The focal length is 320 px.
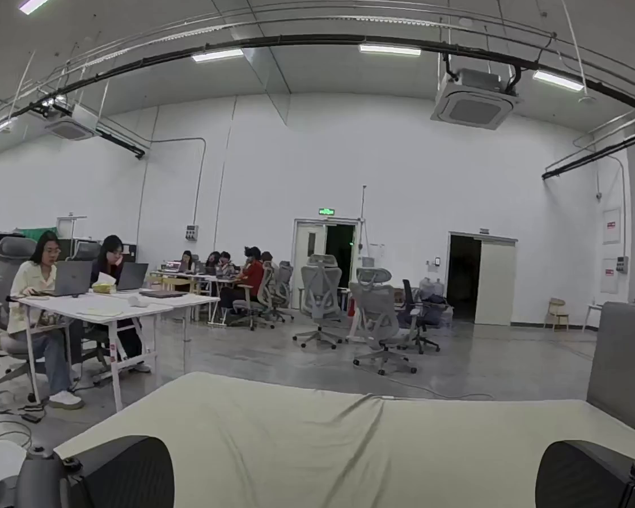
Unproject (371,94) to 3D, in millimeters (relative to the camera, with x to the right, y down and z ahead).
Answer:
(1167, -3788, 6993)

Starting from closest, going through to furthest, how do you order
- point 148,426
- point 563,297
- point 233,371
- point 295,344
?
point 148,426 → point 233,371 → point 295,344 → point 563,297

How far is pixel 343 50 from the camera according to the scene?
5.414 m

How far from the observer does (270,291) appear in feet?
17.059

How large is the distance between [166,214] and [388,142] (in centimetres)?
570.3

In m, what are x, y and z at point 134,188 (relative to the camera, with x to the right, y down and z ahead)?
(-5.004, -1.833, 7.886)

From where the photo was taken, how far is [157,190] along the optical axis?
7836 millimetres

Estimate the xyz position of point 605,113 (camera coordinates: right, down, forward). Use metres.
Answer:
(6.062, -3.290, 4.662)

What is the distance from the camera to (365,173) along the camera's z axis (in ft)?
23.082

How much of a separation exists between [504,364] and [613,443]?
10.302 ft

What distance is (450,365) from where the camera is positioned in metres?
3.439

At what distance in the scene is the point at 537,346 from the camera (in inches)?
172.25

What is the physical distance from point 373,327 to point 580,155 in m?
7.188

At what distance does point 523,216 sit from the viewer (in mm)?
6379

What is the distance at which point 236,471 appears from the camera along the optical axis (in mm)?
718

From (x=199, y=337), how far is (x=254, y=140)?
16.553 ft

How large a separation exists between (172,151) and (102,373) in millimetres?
6924

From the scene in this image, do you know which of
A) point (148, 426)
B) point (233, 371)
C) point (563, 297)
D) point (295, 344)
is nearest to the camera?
point (148, 426)

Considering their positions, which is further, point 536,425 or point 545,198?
point 545,198

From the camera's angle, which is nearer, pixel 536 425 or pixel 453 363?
pixel 536 425

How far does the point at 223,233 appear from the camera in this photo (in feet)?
24.703

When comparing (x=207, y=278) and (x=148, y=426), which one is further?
(x=207, y=278)

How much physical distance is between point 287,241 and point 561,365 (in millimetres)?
5847
